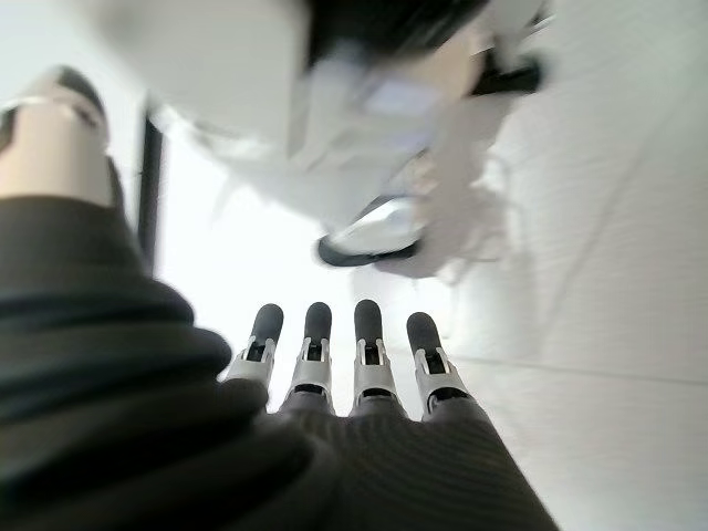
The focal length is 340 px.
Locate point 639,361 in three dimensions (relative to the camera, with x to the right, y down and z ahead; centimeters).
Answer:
(49.2, 18.4, 56.9)

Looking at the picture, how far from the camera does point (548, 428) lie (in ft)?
1.92

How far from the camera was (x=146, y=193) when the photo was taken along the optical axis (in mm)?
666

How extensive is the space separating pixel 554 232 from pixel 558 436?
33.5 cm

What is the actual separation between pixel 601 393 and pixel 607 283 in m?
0.18

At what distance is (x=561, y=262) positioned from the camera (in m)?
0.61

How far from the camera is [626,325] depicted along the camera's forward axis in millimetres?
580

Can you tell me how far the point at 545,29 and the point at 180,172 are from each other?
0.73 m

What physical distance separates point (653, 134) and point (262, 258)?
0.72 meters

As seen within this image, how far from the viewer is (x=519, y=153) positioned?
649mm

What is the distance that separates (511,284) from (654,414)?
275mm

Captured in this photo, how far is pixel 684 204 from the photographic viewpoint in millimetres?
592

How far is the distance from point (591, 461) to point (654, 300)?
0.28 metres

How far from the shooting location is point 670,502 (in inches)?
21.05

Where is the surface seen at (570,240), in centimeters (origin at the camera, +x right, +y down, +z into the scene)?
(41.3, -0.8, 61.3)

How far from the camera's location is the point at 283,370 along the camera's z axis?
670 millimetres

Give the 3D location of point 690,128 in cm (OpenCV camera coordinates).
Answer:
(59.6, -19.3, 59.0)

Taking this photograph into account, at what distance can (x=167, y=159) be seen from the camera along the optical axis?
74.0 centimetres
